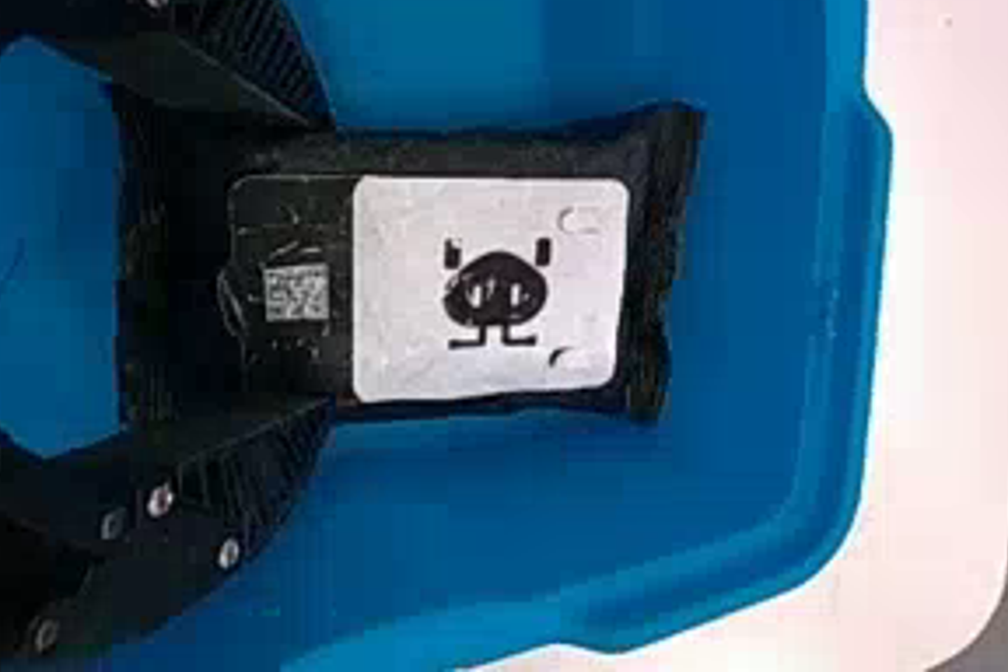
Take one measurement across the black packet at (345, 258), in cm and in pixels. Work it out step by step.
True span ≈ 13.2 cm
Edge pixels: (125, 255), (677, 264)
Span in pixels = √((677 − 125)² + (264 − 255)²) = 552 px
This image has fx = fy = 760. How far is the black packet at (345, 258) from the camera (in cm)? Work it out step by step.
Distance from the camera = focal length × true span ÷ span in pixels = 760 × 13.2 ÷ 552 = 18.2 cm
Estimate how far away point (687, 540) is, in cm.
18.8
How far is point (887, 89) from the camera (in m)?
0.28
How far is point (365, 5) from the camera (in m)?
0.20
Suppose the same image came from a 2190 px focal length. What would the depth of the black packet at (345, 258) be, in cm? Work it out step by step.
Distance from the camera = focal length × true span ÷ span in pixels = 2190 × 13.2 ÷ 552 = 52.4 cm
